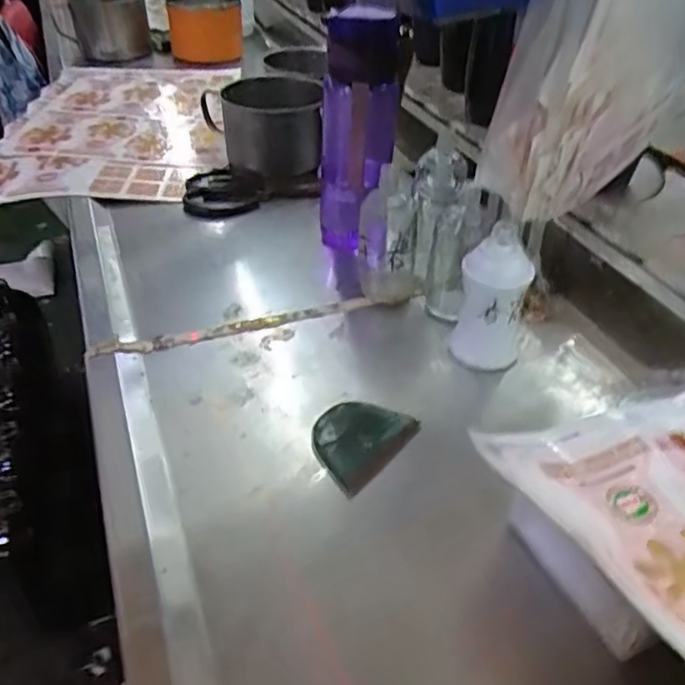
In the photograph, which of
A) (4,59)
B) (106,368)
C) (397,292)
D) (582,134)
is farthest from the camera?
(4,59)

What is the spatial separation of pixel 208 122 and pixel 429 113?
1.029ft

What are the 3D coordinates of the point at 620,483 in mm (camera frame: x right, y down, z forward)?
(157, 80, 365)

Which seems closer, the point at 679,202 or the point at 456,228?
the point at 456,228

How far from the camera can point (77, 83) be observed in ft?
3.017

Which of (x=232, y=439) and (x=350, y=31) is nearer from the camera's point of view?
(x=232, y=439)

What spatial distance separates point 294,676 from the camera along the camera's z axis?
39.0 cm

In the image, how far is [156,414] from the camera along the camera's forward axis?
1.600 ft

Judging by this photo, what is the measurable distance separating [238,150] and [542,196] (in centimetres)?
44.1

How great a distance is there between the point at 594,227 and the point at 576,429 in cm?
31.8

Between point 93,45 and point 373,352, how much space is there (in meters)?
0.774

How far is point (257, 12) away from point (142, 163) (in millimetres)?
628

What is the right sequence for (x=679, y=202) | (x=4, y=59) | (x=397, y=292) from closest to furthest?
(x=397, y=292), (x=679, y=202), (x=4, y=59)

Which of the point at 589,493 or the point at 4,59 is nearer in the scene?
the point at 589,493

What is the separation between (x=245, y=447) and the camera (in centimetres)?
46.4

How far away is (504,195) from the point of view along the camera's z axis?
0.466 metres

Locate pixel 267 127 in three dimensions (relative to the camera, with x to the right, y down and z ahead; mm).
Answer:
(-88, -250, 748)

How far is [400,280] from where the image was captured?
23.55 inches

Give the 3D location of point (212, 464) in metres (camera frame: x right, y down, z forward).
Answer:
(-0.091, 0.086, 0.453)

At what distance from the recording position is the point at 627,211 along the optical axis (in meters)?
0.700

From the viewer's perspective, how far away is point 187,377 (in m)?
0.519

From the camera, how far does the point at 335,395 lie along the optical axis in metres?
0.500

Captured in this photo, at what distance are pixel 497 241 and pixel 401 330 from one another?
142 millimetres
